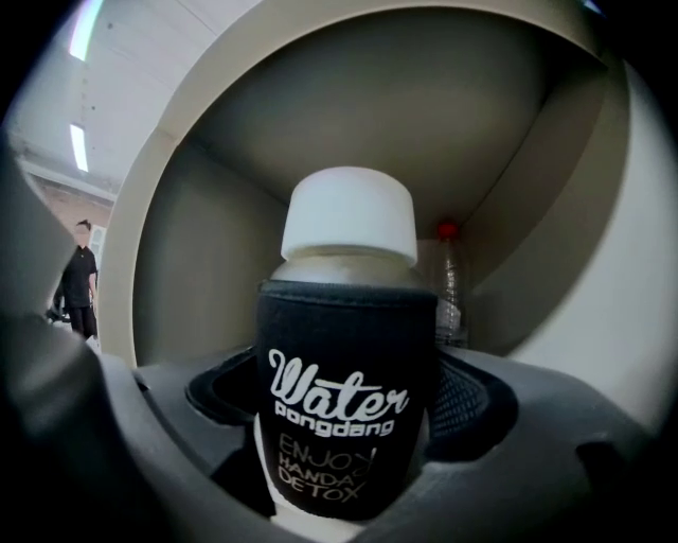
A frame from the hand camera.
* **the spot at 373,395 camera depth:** 0.07 m
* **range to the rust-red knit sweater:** Rust-red knit sweater not found
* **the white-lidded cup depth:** 0.06 m
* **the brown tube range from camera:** No brown tube in view
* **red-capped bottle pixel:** 450,279
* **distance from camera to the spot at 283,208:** 0.20 m
